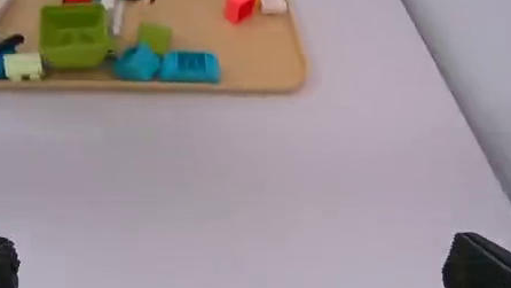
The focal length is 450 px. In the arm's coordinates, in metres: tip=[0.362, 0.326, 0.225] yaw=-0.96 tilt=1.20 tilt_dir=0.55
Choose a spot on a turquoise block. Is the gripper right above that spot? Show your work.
Turquoise block: pixel (190, 67)
Going straight down, the gripper lands: below the image
Offset right in the image ≈ -0.011 m
Offset up in the image ≈ 0.297 m
Image right, in the arm's axes = (cos(yaw), sin(yaw)) = (cos(-0.96), sin(-0.96)) = (0.574, -0.819)
Image up, in the arm's axes = (-sin(yaw), cos(yaw)) = (0.819, 0.574)
Move = offset right × image right + offset up × image up = -0.011 × (0.574, -0.819) + 0.297 × (0.819, 0.574) = (0.237, 0.179) m
Goal = tip + move = (0.362, 0.326) + (0.237, 0.179) = (0.599, 0.505) m
Distance to move = √(0.237² + 0.179²) = 0.297 m
Lined up (within 0.02 m)? 0.297 ≥ 0.02, so no
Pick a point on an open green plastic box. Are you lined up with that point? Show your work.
Open green plastic box: pixel (76, 37)
Going straight down, the gripper lands: below the image
Offset right in the image ≈ -0.132 m
Offset up in the image ≈ 0.324 m
Image right, in the arm's axes = (cos(yaw), sin(yaw)) = (cos(-0.96), sin(-0.96)) = (0.574, -0.819)
Image up, in the arm's axes = (-sin(yaw), cos(yaw)) = (0.819, 0.574)
Move = offset right × image right + offset up × image up = -0.132 × (0.574, -0.819) + 0.324 × (0.819, 0.574) = (0.190, 0.294) m
Goal = tip + move = (0.362, 0.326) + (0.190, 0.294) = (0.552, 0.620) m
Distance to move = √(0.190² + 0.294²) = 0.350 m
Lined up (within 0.02 m)? 0.350 ≥ 0.02, so no
